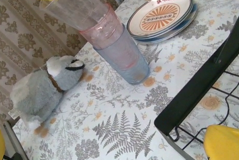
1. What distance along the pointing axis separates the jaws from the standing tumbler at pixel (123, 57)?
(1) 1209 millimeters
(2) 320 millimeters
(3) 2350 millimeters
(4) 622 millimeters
(2)
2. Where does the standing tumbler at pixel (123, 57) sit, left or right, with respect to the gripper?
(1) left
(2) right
(2)
